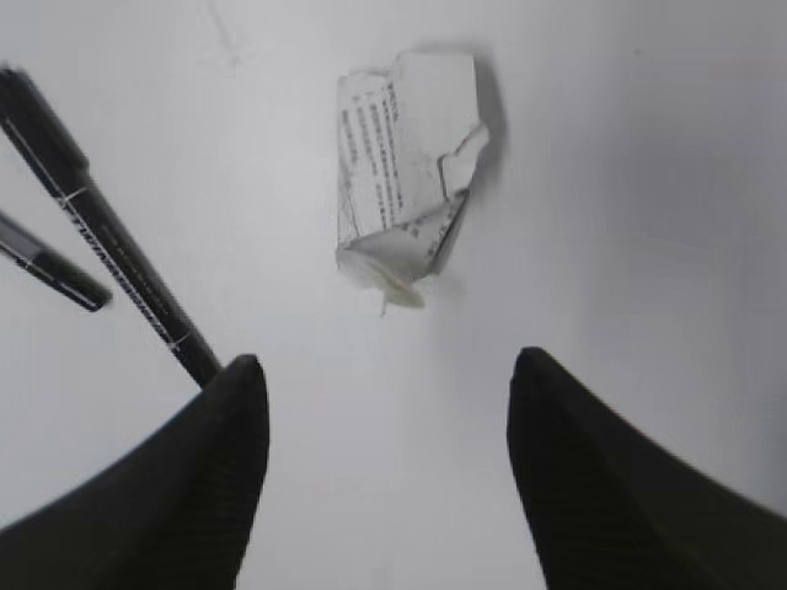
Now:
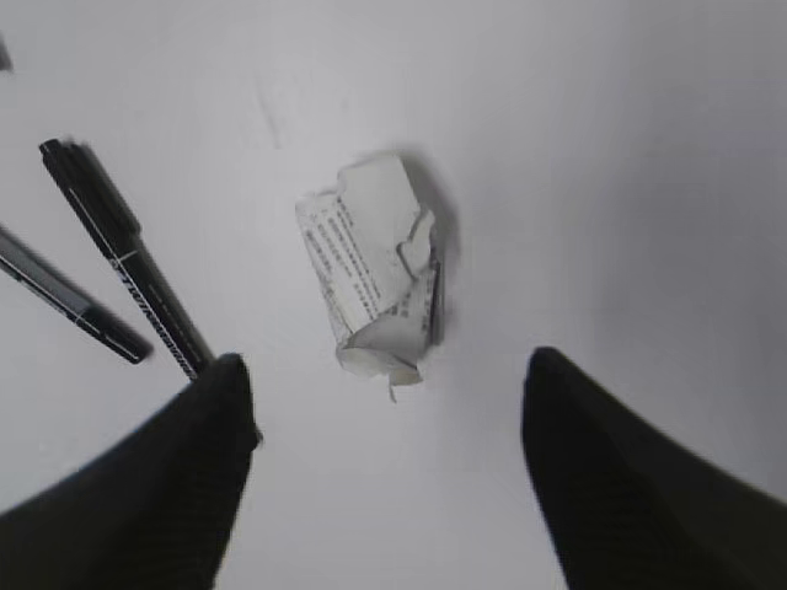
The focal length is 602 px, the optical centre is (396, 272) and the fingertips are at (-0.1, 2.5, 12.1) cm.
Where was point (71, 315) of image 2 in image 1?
[21, 261]
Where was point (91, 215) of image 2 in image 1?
[33, 149]
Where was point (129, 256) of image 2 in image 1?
[78, 193]
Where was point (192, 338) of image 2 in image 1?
[151, 282]
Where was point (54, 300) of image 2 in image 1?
[4, 247]
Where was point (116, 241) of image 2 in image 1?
[62, 178]
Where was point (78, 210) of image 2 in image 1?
[18, 145]
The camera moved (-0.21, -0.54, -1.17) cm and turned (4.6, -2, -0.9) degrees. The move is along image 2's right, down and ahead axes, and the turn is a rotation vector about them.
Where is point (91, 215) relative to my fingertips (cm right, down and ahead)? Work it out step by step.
Match in image 1: (33, 149)
Lens distortion: small
Without the rotation = (33, 149) rotated by (-4.6, 2, 0.9) degrees = (67, 195)
Parallax in x = 67 − 91 = -24 px
Pixels from centre = 67 − 396 = -329 px
Depth = (focal length × move right − pixels from centre × move ahead) / parallax = (602 × (-0.21) − (-329) × (-1.17)) / (-24) = (-126.42 − 384.93) / (-24) = -511.35 / (-24) = 21.3 cm
Right of the camera = (x − centre x) × depth / focal length = (91 − 396) × 21.3 / 602 = -10.8 cm
Down from the camera = (y − centre y) × depth / focal length = (215 − 272) × 21.3 / 602 = -2.0 cm
From the fingertips = (right, down, depth) − fingertips = (-10.8, -2.0, 21.3) − (-0.1, 2.5, 12.1) = (-10.7, -4.5, 9.2) cm
Between the fingers? no
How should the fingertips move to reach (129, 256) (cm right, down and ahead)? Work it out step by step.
Match in image 1: (78, 193)
Lens distortion: small
Without the rotation = (78, 193) rotated by (-4.6, 2, 0.9) degrees = (108, 238)
Parallax in x = 108 − 129 = -21 px
Pixels from centre = 108 − 396 = -288 px
Depth = (focal length × move right − pixels from centre × move ahead) / parallax = (602 × (-0.21) − (-288) × (-1.17)) / (-21) = (-126.42 − 336.96) / (-21) = -463.38 / (-21) = 22.1 cm
Right of the camera = (x − centre x) × depth / focal length = (129 − 396) × 22.1 / 602 = -9.8 cm
Down from the camera = (y − centre y) × depth / focal length = (256 − 272) × 22.1 / 602 = -0.6 cm
From the fingertips = (right, down, depth) − fingertips = (-9.8, -0.6, 22.1) − (-0.1, 2.5, 12.1) = (-9.7, -3.1, 10.0) cm
Between the fingers? no
